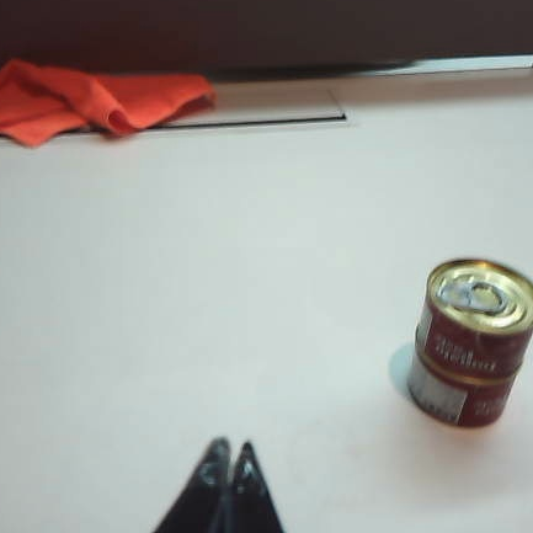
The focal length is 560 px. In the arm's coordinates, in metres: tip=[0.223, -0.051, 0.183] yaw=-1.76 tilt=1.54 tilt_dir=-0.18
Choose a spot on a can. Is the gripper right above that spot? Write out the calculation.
Can: at (483, 308)
Where the gripper would land: below the image
Offset right in the image: about 0.099 m
Offset up in the image: about 0.150 m
Image right, in the arm's axes = (cos(yaw), sin(yaw)) = (cos(-1.76), sin(-1.76)) = (-0.188, -0.982)
Image up, in the arm's axes = (-sin(yaw), cos(yaw)) = (0.982, -0.188)
Move = offset right * image right + offset up * image up = 0.099 * (-0.188, -0.982) + 0.150 * (0.982, -0.188) = (0.129, -0.125) m
Goal = tip + move = (0.223, -0.051) + (0.129, -0.125) = (0.352, -0.176) m
Length of the move = sqrt(0.129^2 + (-0.125)^2) = 0.180 m
Lined up (within 0.02 m)? 0.180 >= 0.02, so no
